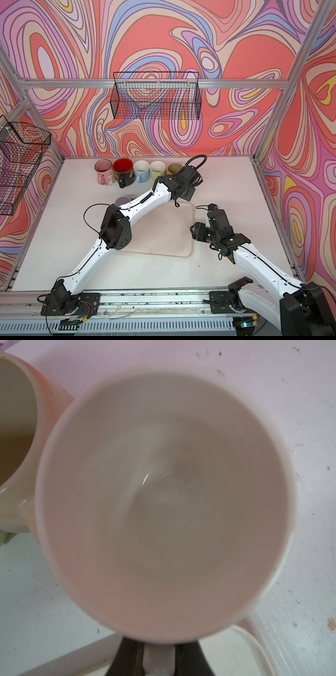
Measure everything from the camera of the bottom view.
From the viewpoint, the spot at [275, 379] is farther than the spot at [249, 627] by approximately 0.028 m.
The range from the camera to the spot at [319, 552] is 0.159 m.
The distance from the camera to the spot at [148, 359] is 0.192 m.
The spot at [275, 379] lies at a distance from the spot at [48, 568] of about 0.268 m.
